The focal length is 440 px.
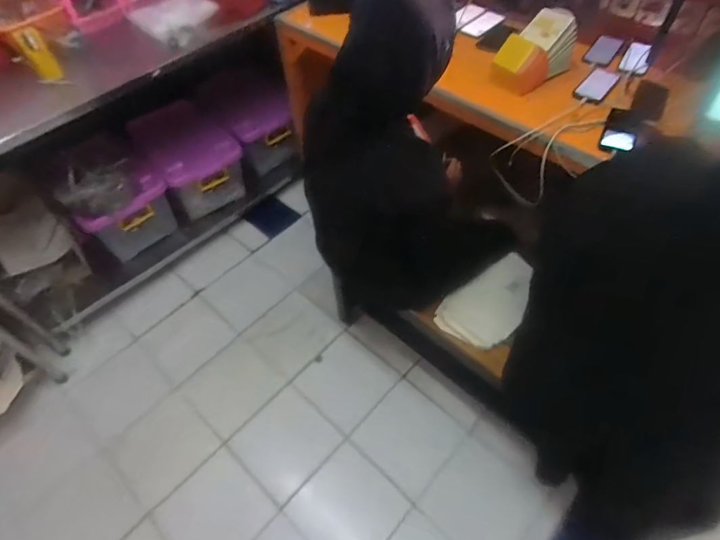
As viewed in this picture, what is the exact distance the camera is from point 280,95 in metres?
1.98

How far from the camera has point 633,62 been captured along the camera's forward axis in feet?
4.53

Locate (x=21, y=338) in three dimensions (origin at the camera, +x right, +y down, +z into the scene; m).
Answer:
(-1.224, 0.246, 1.608)

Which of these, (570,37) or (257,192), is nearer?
(570,37)

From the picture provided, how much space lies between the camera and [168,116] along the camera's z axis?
1770mm

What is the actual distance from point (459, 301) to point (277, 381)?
2.510 feet

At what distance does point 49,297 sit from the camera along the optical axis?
5.773ft

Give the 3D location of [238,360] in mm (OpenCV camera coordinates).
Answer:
(-458, 340, 1673)

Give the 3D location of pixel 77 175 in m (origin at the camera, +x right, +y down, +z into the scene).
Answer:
(-1.010, -0.338, 1.588)

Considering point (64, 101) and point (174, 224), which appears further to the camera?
point (174, 224)

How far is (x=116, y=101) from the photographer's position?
157.7 cm

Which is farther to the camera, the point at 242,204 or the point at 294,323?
the point at 242,204

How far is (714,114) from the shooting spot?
1121mm

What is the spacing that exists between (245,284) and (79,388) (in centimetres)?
78.1

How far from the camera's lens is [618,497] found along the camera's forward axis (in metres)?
1.24

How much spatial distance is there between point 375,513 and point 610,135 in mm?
1363

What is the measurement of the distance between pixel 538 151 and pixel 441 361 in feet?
2.74

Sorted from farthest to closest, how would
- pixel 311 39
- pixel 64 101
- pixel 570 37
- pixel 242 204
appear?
pixel 242 204
pixel 311 39
pixel 64 101
pixel 570 37

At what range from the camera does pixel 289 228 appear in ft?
7.12

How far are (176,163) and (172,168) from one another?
31 millimetres

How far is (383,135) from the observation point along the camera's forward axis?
1249mm

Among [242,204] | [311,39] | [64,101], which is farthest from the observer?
[242,204]

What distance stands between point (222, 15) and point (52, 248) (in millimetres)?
1118
